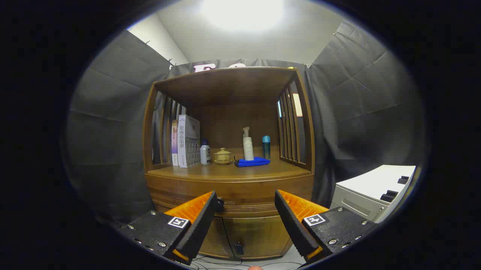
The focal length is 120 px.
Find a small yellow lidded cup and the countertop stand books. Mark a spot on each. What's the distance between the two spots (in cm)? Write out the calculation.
Small yellow lidded cup: at (223, 155), depth ≈ 54.1 cm
Countertop stand books: at (186, 141), depth ≈ 47.1 cm
Gap across the image ≈ 16.2 cm
Depth gap = 54.1 - 47.1 = 7.0 cm
Distance = sqrt(gap across the image^2 + depth gap^2) = sqrt(16.2^2 + 7.0^2) = 17.6 cm
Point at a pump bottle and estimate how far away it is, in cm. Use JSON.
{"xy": [248, 144], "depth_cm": 58.6}
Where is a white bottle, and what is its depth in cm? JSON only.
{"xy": [205, 152], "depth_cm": 53.1}
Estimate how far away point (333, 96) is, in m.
0.906
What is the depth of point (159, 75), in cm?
100.2
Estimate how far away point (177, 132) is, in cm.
50.0
